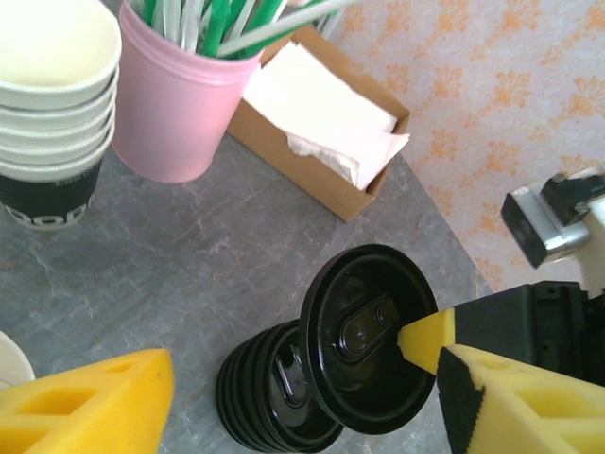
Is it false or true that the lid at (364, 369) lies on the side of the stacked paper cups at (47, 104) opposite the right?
false
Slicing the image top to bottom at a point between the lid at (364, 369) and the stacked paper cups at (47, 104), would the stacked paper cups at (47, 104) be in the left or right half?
left
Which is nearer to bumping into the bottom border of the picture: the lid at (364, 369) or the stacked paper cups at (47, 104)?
the lid
